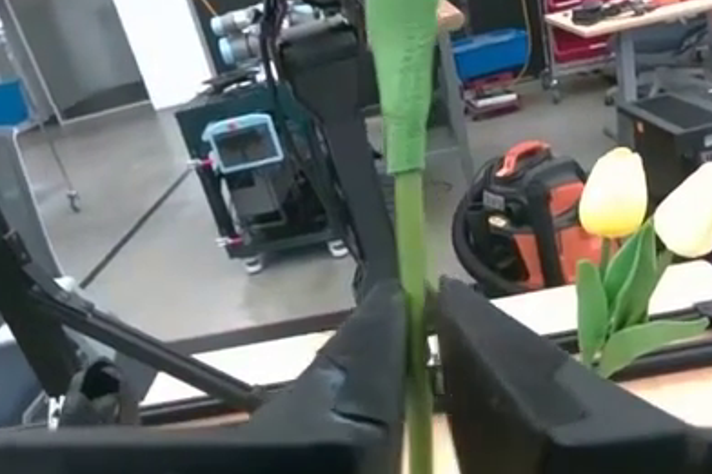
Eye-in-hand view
When the wrist drifts left in the image from above the green stem located at (x=407, y=180), is it going away from or toward the yellow tulip located at (x=613, y=204)?
Away from
Nudge the green stem located at (x=407, y=180) a little leftward in the picture: are the yellow tulip located at (x=613, y=204) and the green stem located at (x=407, y=180) then closer together or further apart?
Further apart
Of the statements the green stem located at (x=407, y=180) is nearer or the yellow tulip located at (x=613, y=204) is nearer, regarding closeness to the lens, which one holds?
The green stem is nearer
